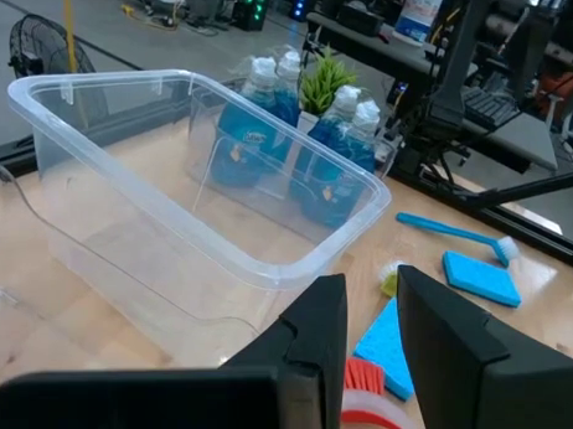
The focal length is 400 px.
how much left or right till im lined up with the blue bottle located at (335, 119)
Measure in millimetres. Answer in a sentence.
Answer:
The side offset from the fingertips to the blue bottle located at (335, 119) works out to 5 mm to the left.
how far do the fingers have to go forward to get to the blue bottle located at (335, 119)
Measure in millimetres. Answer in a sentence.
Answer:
The axial distance from the jaws to the blue bottle located at (335, 119) is 412 mm.
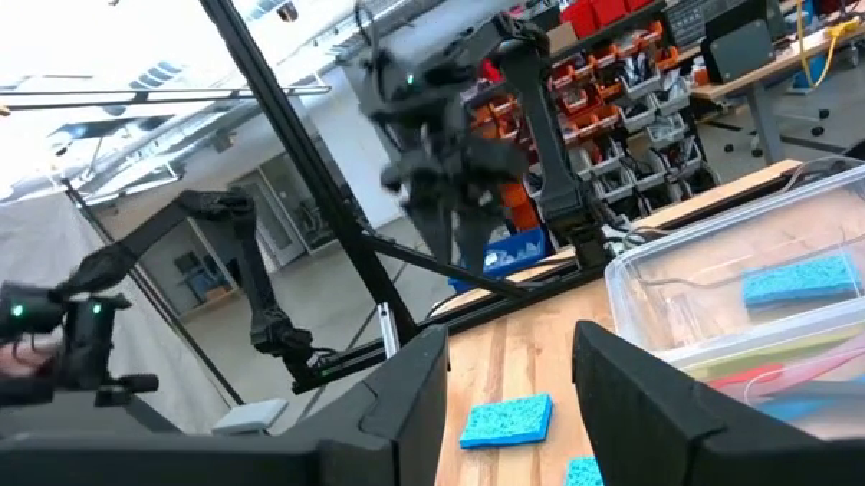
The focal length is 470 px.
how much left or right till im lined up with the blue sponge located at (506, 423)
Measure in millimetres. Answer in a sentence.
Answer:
The side offset from the fingertips to the blue sponge located at (506, 423) works out to 40 mm to the right.
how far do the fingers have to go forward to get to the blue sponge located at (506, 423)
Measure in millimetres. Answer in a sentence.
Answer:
The axial distance from the jaws to the blue sponge located at (506, 423) is 330 mm.
